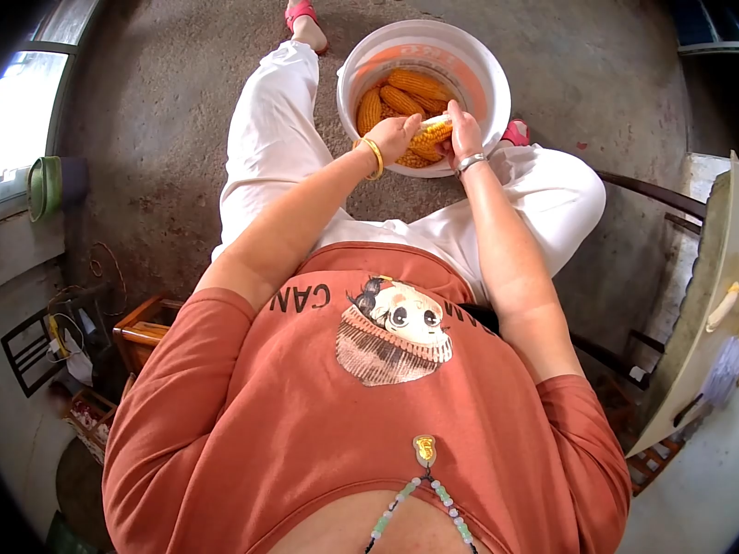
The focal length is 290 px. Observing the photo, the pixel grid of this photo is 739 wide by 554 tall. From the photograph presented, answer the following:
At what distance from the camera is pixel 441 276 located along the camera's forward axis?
334 mm

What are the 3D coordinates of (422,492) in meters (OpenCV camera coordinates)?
(0.030, 0.129, 0.132)

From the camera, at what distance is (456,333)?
0.721 feet

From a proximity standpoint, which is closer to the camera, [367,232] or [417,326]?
[417,326]

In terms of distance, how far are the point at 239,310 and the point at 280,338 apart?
0.236ft

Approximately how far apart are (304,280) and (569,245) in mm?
379

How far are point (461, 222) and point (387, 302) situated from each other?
0.248m

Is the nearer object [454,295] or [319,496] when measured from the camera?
[319,496]

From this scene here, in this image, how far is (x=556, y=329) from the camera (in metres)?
0.270

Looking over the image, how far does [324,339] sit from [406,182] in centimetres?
67.7

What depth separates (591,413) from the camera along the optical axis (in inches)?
6.72

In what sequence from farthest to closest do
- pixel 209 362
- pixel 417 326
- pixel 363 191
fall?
1. pixel 363 191
2. pixel 417 326
3. pixel 209 362

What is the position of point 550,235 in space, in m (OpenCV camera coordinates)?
(0.260, -0.061, 0.347)

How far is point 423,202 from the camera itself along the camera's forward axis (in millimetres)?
805

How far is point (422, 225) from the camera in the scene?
1.507 ft

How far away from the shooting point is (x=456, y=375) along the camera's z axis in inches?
7.42

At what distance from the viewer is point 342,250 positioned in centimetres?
32.6

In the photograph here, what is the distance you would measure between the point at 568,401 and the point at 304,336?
0.774 ft

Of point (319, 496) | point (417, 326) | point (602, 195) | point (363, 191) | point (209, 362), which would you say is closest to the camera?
point (319, 496)

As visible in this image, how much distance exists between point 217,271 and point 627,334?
1758 millimetres

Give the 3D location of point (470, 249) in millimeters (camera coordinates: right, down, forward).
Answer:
(150, -41, 404)

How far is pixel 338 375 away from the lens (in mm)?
180

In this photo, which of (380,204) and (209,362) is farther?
(380,204)
